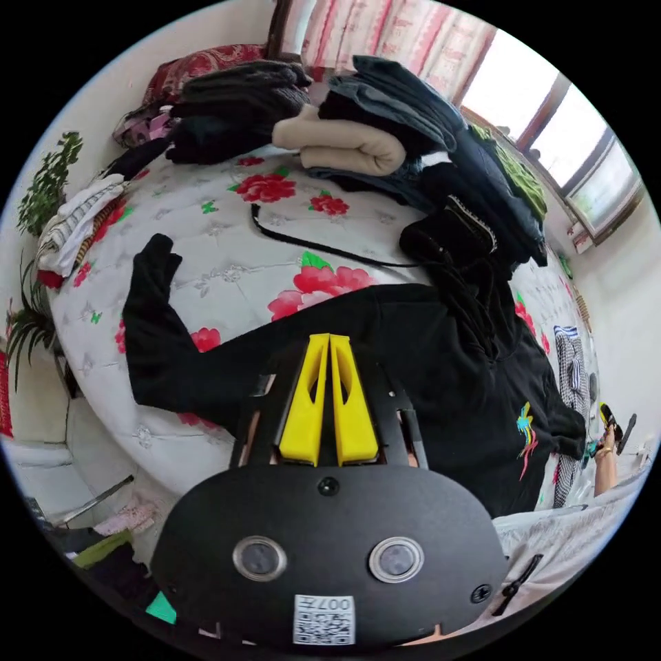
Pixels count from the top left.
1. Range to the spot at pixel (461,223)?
In this image, the depth of the spot at pixel (461,223) is roughly 40.0 cm.
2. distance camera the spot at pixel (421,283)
In camera coordinates, the spot at pixel (421,283) has a depth of 40.0 cm.
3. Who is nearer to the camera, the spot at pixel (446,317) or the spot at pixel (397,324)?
Comparing the spot at pixel (446,317) with the spot at pixel (397,324), the nearer to the camera is the spot at pixel (397,324).
